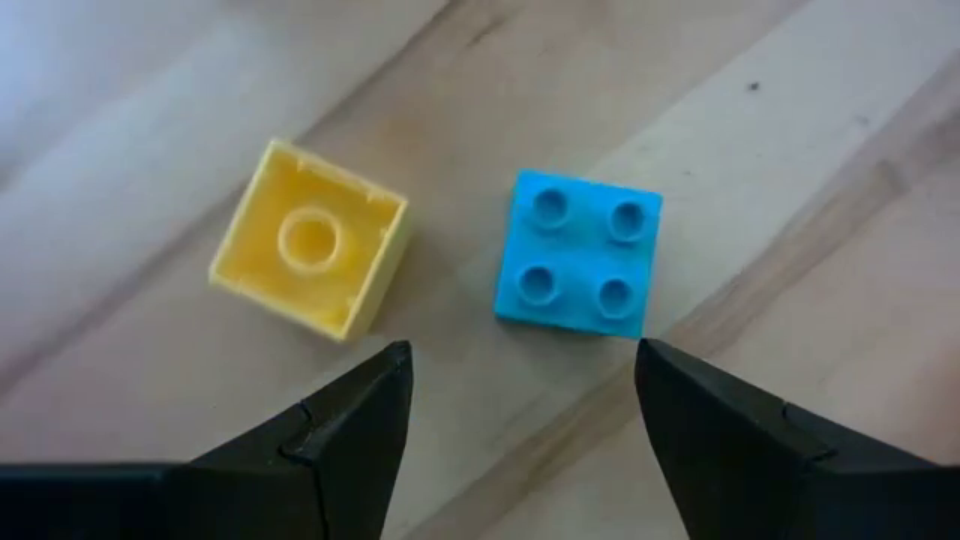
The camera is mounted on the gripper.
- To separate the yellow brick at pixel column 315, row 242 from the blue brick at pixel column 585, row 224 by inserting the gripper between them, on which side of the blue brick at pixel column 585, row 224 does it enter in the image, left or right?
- Left.
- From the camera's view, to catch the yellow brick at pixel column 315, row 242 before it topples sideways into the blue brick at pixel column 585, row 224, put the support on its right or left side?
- Right.
